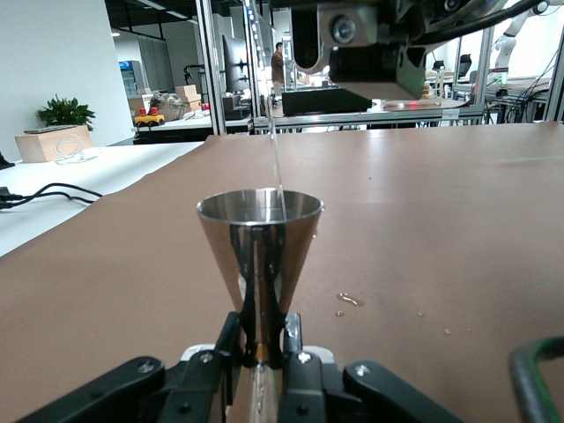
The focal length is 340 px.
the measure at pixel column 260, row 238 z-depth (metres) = 0.110
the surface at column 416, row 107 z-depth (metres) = 1.847
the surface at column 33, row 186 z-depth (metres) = 0.863
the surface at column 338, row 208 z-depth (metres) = 0.548
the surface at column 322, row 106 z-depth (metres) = 1.858
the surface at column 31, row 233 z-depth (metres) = 0.554
